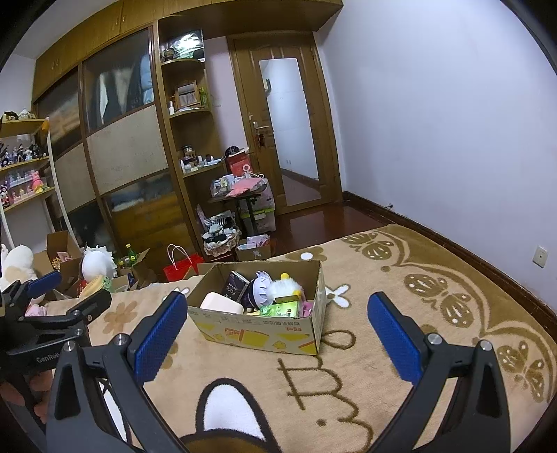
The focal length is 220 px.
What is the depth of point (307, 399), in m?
0.26
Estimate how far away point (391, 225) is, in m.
0.71
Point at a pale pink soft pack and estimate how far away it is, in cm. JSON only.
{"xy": [221, 304], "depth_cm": 37.5}
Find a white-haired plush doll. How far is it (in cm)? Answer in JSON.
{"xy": [262, 286], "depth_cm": 41.5}
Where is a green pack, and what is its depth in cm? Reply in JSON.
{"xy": [282, 308], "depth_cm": 34.1}
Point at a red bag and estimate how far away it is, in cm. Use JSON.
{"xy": [181, 267], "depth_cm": 104.5}
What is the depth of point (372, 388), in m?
0.24
